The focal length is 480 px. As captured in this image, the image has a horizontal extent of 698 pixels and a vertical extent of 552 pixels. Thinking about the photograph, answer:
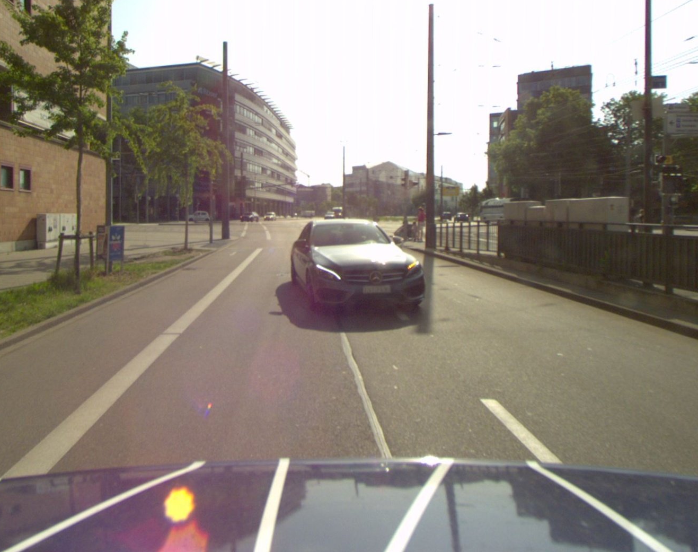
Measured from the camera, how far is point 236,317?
782 centimetres

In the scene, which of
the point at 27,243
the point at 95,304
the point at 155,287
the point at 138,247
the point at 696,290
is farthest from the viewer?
the point at 138,247

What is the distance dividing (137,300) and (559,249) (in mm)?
8423

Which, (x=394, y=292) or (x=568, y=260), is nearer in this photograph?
(x=394, y=292)

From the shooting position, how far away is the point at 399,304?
8971 millimetres

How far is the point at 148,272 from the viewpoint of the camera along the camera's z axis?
12766mm

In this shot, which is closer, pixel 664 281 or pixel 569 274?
pixel 664 281

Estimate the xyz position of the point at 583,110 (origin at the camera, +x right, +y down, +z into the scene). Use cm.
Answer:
(3341, -2446, 7308)

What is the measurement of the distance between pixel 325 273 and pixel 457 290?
356 centimetres

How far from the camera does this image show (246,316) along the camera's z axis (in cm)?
791

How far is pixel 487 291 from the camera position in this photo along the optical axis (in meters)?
10.5

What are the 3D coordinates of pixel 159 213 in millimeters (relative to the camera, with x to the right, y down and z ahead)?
(-30856, -9998, 73506)

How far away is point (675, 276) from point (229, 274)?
9692 millimetres

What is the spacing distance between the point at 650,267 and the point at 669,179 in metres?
21.5

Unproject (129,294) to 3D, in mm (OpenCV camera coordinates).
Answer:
(-4607, 387, 9597)

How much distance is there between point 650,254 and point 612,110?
82898 millimetres

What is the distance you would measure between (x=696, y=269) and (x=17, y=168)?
18.7 m

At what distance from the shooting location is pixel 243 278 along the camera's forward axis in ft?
41.1

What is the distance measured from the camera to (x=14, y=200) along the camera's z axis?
15.5 metres

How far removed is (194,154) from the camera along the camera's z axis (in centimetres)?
1882

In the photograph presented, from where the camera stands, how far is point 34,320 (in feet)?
23.2

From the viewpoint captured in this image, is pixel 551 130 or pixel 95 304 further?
pixel 551 130

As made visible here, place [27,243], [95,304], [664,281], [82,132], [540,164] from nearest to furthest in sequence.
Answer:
[664,281]
[95,304]
[82,132]
[27,243]
[540,164]
